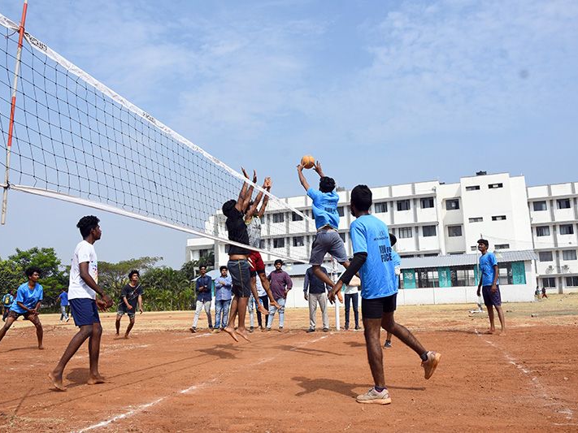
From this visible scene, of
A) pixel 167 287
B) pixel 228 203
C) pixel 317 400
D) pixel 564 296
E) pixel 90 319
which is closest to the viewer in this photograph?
pixel 317 400

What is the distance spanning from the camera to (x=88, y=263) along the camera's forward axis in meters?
6.03

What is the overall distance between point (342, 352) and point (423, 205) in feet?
165

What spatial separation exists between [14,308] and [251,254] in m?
5.30

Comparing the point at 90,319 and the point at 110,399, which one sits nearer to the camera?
the point at 110,399

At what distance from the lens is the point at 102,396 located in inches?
204

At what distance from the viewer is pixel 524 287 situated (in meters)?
35.9

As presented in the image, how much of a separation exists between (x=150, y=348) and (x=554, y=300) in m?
32.3

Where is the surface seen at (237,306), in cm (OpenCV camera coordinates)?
(-77, 136, 780)

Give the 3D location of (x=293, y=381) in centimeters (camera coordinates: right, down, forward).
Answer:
(4, 182, 571)

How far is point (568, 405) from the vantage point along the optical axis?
4.35 m

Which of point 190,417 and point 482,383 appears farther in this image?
point 482,383

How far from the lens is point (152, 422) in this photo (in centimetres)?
412

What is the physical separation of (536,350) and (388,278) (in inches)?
161

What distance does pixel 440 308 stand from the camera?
29792 mm

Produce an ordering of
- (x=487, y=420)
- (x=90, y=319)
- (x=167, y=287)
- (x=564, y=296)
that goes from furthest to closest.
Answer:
(x=167, y=287) > (x=564, y=296) > (x=90, y=319) > (x=487, y=420)

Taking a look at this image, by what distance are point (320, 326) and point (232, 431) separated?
12149 mm

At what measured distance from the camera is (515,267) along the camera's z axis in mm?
36432

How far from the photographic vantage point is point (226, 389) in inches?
210

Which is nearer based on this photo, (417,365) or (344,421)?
(344,421)

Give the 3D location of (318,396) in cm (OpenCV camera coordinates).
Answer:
(28, 171, 490)

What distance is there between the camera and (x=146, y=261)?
66.4 metres

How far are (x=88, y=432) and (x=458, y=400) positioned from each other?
3.09 m
